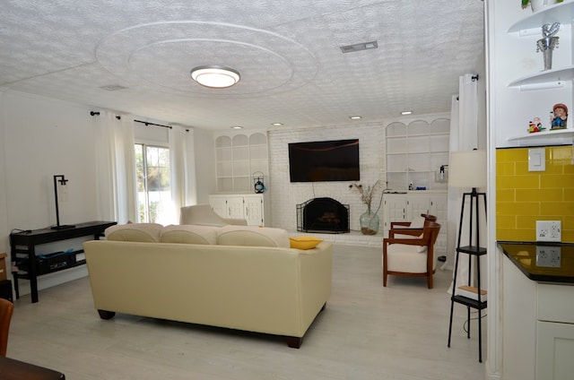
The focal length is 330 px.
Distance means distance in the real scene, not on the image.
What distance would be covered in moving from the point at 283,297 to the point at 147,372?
3.69 feet

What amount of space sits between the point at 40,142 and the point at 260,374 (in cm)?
436

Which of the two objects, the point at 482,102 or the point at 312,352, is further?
the point at 482,102

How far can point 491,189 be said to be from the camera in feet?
6.90

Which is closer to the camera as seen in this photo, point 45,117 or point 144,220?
point 45,117

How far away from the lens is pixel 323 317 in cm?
329

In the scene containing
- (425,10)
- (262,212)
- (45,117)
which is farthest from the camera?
(262,212)

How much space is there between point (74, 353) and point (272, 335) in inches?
64.1

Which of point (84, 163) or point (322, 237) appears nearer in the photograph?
point (84, 163)

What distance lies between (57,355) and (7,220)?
237 centimetres

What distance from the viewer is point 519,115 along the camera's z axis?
203cm

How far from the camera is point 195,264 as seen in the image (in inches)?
113

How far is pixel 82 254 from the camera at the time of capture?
506 centimetres

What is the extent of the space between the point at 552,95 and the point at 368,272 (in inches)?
133

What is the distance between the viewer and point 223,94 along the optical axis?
4523 millimetres

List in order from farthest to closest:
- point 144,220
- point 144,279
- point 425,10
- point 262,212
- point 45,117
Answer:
point 262,212
point 144,220
point 45,117
point 144,279
point 425,10

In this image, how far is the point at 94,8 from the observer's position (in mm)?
2258

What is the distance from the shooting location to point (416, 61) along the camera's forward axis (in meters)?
3.42

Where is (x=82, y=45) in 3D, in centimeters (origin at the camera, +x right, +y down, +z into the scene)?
(-175, -124, 284)

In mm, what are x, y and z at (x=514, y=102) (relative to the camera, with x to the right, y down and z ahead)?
(1378, -530, 2021)

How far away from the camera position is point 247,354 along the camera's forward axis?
8.70 ft

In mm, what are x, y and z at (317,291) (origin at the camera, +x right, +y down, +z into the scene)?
(273, 926, 3033)

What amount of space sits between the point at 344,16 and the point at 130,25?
1.61m
